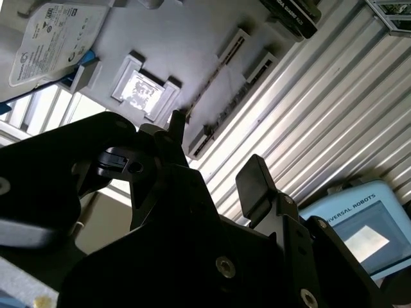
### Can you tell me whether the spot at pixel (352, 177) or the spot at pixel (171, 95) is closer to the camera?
The spot at pixel (171, 95).

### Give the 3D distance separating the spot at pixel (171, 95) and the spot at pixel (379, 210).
12.5 inches.

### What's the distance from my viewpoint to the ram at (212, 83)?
11.1 inches.

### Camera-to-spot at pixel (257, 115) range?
12.1 inches.

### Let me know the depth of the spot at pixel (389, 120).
12.3 inches.

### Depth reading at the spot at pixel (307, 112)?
12.0 inches.

